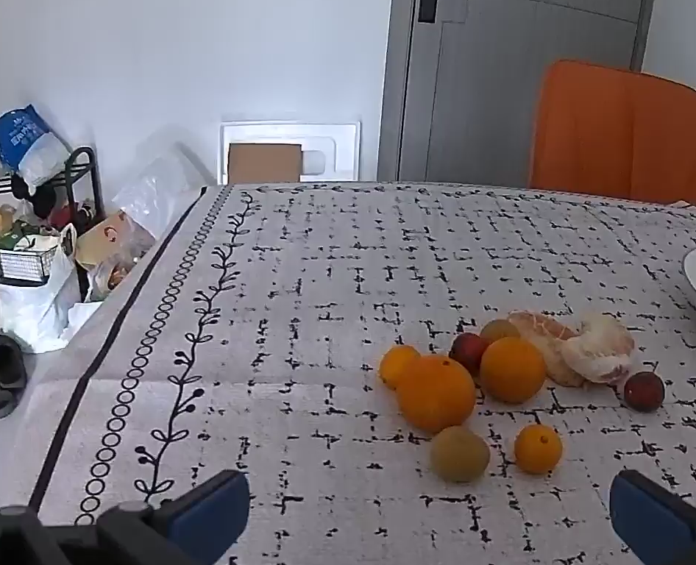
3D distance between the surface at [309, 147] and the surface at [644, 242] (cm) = 140
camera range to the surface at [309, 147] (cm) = 178
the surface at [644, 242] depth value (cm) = 51
